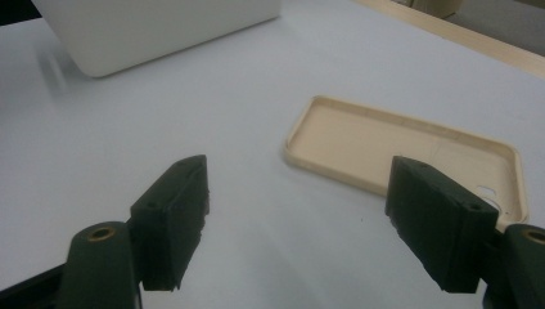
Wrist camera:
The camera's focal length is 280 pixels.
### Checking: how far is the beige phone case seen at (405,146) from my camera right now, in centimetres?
22.9cm

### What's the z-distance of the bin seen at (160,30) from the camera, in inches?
11.9in

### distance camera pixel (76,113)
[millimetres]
266mm

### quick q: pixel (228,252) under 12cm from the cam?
nope

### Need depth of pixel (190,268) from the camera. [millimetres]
171mm

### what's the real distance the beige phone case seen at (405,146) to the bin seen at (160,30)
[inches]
10.8in

